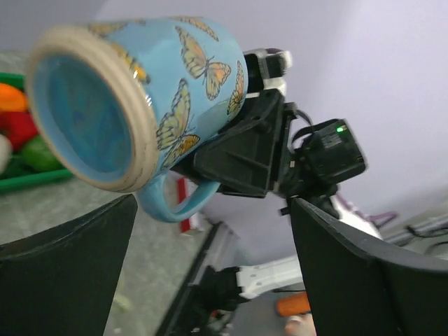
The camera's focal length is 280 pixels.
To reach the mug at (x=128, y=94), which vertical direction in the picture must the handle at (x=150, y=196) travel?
up
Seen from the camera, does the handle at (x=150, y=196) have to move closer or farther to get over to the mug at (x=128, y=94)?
closer
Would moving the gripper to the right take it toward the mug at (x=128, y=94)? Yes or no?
no
